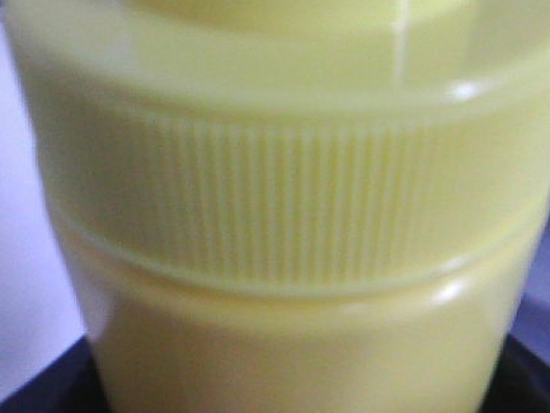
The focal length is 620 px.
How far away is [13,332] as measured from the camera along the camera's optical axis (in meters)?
0.250

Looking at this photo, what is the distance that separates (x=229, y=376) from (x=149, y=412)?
0.019 m

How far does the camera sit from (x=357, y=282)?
0.061m

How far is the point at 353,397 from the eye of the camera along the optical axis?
69mm

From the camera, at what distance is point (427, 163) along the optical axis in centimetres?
5.6

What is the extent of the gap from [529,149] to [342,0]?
2.9cm

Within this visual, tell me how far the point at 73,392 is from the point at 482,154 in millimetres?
59

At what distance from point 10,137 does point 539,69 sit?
19.4 cm

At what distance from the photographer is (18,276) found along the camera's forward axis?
242 millimetres

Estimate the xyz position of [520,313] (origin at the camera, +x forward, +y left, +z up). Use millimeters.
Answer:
(950, -373, -162)

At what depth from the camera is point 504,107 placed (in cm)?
6.1

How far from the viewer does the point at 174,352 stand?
67mm

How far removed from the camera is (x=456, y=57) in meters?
0.060

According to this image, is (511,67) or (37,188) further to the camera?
(37,188)

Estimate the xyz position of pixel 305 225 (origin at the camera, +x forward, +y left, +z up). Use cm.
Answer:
(5.6, -0.3, -0.2)

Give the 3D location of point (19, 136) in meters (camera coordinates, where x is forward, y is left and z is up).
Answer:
(0.221, 0.089, 0.024)

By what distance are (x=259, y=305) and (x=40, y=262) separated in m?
0.209

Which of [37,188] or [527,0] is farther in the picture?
[37,188]

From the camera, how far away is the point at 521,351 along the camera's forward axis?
8.9 cm

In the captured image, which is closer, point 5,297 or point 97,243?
point 97,243

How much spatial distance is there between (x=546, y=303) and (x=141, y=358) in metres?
0.954
